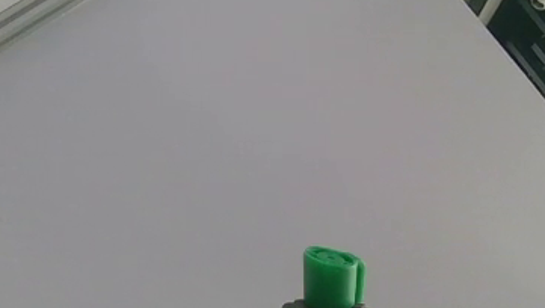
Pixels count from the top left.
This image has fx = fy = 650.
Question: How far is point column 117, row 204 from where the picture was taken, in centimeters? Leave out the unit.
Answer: 88.3

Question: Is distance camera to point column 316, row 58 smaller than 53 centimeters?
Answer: No.

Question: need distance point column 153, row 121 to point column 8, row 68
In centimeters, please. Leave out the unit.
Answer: 20.9

